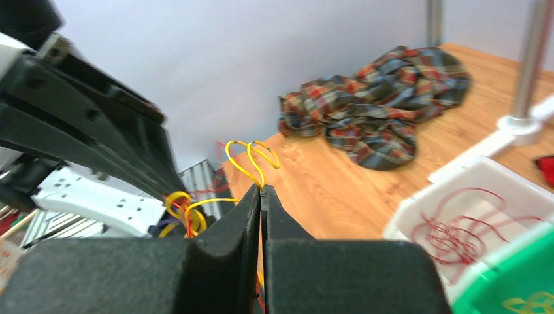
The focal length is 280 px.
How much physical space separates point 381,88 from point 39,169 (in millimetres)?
640

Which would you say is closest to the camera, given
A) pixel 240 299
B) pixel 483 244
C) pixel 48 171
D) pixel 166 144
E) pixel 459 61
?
pixel 240 299

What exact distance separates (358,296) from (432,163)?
0.560 meters

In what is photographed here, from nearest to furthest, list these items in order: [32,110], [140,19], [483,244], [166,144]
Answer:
[32,110], [166,144], [483,244], [140,19]

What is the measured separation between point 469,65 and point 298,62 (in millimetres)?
411

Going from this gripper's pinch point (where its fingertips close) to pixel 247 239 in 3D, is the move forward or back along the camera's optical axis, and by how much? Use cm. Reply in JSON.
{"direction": "back", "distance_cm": 6.9}

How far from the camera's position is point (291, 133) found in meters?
0.702

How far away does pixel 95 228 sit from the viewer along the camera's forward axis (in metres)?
0.741

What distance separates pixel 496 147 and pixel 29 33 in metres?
0.620

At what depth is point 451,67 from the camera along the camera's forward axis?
0.628 m

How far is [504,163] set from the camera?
0.464 meters

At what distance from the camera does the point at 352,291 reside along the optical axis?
0.031 metres

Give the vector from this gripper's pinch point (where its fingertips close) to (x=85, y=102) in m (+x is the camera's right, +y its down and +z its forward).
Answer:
(-0.112, -0.053, 0.025)

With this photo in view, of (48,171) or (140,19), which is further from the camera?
(140,19)

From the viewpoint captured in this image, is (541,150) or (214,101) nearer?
(541,150)

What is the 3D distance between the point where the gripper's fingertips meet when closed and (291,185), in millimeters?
455

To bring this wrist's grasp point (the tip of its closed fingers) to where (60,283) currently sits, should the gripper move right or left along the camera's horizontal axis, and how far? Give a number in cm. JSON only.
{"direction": "left", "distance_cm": 1.8}

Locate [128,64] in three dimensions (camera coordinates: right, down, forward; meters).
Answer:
(-0.308, -0.192, 0.589)

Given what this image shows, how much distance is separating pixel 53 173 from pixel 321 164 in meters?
0.485

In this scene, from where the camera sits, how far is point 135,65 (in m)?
0.594

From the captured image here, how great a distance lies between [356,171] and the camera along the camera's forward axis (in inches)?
22.16

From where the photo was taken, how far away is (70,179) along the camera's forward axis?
444 millimetres

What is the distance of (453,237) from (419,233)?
45mm

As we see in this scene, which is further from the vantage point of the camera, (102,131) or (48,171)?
(48,171)

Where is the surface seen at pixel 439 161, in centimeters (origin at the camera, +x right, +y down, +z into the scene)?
(30.3, 1.1, 51.2)

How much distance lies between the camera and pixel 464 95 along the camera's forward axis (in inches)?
23.60

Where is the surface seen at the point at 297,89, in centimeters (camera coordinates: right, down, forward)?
(6.1, -17.5, 74.5)
